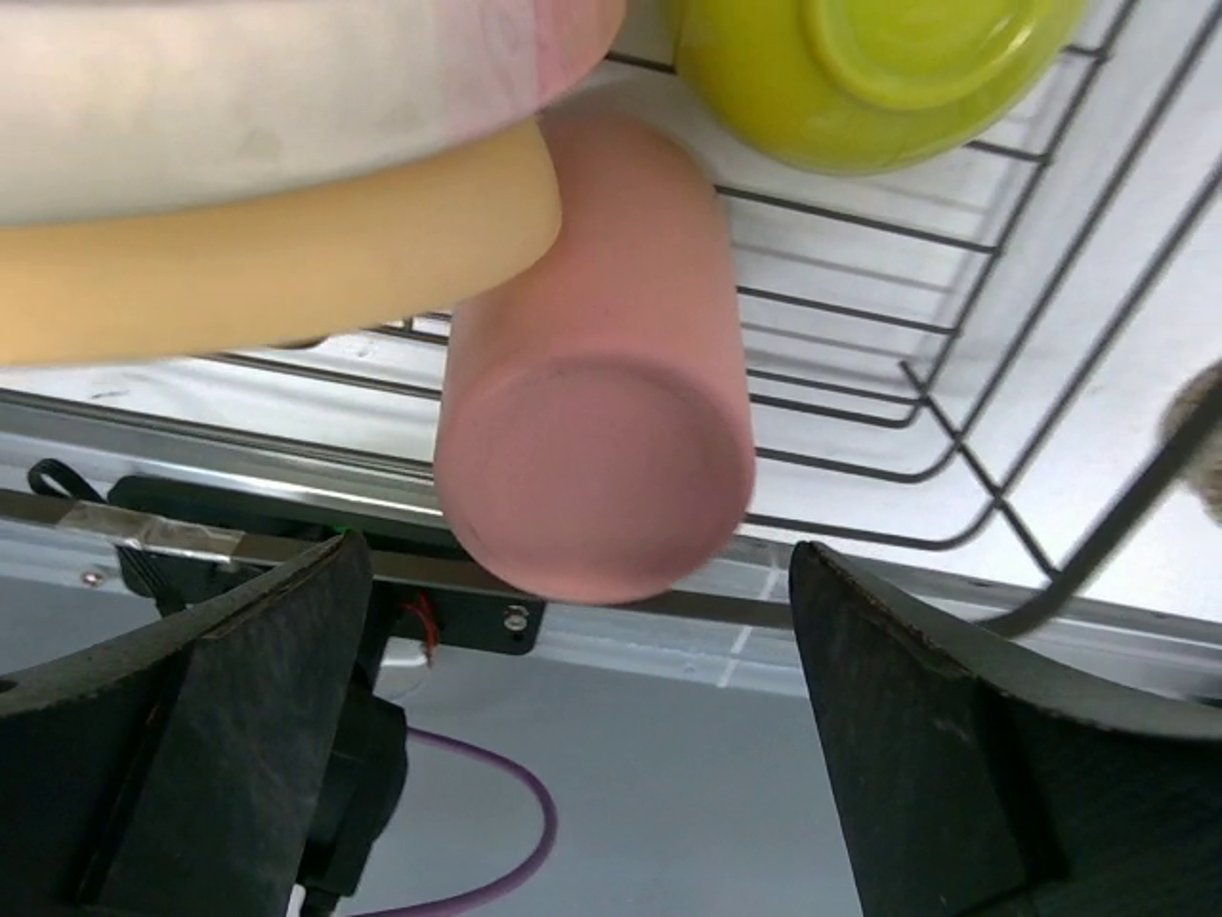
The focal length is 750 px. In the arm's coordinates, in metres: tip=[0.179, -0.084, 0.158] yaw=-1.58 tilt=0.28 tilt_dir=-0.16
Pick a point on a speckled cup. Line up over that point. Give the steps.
Speckled cup: at (596, 453)
Spot straight below the gripper: (578, 552)
Error right in the picture ~ 0.004 m
Error up in the picture ~ 0.025 m
Picture right, in the arm's axes = (cos(yaw), sin(yaw)) = (cos(-1.58), sin(-1.58)) = (-0.009, -1.000)
Picture up, in the arm's axes = (-sin(yaw), cos(yaw)) = (1.000, -0.009)
Move = error right * picture right + error up * picture up = 0.004 * (-0.009, -1.000) + 0.025 * (1.000, -0.009) = (0.025, -0.004) m
Goal = tip + move = (0.179, -0.084) + (0.025, -0.004) = (0.204, -0.088) m
Distance to move = sqrt(0.025**2 + (-0.004)**2) = 0.025 m
Lined up already (within 0.02 m)? 0.025 >= 0.02, so no
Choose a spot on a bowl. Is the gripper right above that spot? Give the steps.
Bowl: at (850, 86)
Spot straight below the gripper: (578, 552)
Error right in the picture ~ 0.061 m
Error up in the picture ~ 0.075 m
Picture right, in the arm's axes = (cos(yaw), sin(yaw)) = (cos(-1.58), sin(-1.58)) = (-0.009, -1.000)
Picture up, in the arm's axes = (-sin(yaw), cos(yaw)) = (1.000, -0.009)
Move = error right * picture right + error up * picture up = 0.061 * (-0.009, -1.000) + 0.075 * (1.000, -0.009) = (0.074, -0.062) m
Goal = tip + move = (0.179, -0.084) + (0.074, -0.062) = (0.253, -0.146) m
Distance to move = sqrt(0.074**2 + (-0.062)**2) = 0.097 m
Lined up (within 0.02 m)? 0.097 >= 0.02, so no
